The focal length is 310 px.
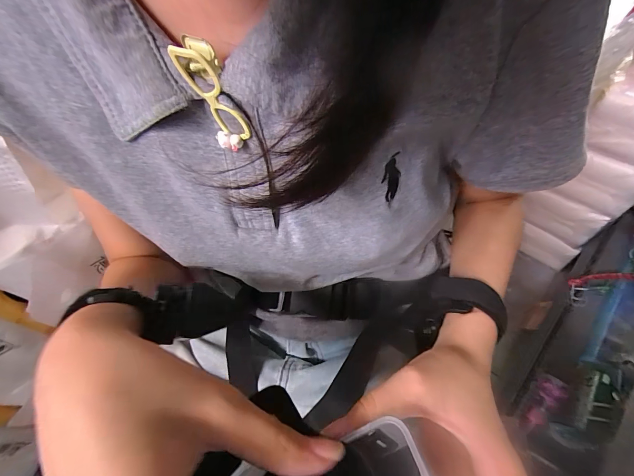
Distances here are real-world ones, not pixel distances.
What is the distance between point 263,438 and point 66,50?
0.214 metres

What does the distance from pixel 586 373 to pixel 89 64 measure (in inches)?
29.32

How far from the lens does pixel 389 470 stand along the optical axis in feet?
0.489

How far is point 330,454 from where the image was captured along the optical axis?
0.422 feet

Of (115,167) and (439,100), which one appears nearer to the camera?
(439,100)

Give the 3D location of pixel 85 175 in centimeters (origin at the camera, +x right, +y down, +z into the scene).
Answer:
(-16.1, -4.4, 21.3)

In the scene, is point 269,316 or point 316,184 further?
point 269,316

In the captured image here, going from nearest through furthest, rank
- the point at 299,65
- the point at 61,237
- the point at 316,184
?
the point at 299,65 < the point at 316,184 < the point at 61,237

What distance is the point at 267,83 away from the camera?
136 mm

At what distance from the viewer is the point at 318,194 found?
16.0cm

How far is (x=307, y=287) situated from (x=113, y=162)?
16.6 cm

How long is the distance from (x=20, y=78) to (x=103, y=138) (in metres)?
0.050

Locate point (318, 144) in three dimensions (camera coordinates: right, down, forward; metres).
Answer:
(0.001, -0.048, 0.156)

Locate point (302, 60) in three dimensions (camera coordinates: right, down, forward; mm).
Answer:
(-6, -80, 138)

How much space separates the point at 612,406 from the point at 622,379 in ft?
0.269

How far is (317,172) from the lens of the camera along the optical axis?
0.159 meters

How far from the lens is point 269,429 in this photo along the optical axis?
12.7cm

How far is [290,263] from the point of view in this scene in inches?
8.69

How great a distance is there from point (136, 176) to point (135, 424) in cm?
15.7

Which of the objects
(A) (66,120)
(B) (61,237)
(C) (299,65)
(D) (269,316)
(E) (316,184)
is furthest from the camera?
(B) (61,237)

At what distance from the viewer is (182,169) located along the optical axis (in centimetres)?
19.5

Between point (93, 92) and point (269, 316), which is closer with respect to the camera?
point (93, 92)

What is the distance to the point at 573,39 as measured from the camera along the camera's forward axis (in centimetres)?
14.2
